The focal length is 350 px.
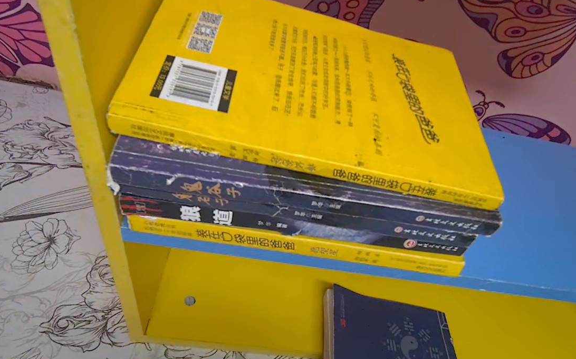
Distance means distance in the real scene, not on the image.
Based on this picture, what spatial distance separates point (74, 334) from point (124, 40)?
240 millimetres

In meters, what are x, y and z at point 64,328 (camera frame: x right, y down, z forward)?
(-0.191, 0.121, 0.301)

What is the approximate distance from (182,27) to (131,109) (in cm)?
7.4

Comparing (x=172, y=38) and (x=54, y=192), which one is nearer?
(x=172, y=38)

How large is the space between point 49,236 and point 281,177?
1.010 feet

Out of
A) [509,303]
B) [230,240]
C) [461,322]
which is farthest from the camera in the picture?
[509,303]

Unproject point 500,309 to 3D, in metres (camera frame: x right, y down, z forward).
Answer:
(0.245, 0.141, 0.385)

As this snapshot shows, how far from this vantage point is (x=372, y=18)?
0.508m

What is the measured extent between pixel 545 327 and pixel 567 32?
394 mm

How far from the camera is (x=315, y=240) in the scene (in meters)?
0.208

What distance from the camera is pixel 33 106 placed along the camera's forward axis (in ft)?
1.665

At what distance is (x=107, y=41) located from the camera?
17.7 cm

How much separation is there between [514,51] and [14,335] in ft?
2.227

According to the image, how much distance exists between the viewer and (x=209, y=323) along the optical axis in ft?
1.029

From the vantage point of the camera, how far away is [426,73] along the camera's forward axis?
0.254 meters

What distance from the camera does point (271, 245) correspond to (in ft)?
0.689

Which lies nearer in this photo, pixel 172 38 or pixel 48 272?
pixel 172 38

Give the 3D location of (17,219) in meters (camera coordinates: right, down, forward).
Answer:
(-0.277, 0.041, 0.374)

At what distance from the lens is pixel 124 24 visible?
190 mm

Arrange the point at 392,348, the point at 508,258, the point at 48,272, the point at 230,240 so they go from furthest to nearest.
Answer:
1. the point at 48,272
2. the point at 392,348
3. the point at 508,258
4. the point at 230,240

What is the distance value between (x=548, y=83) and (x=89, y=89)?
25.32 inches

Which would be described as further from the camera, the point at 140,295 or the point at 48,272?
the point at 48,272

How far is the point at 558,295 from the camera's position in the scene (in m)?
0.242
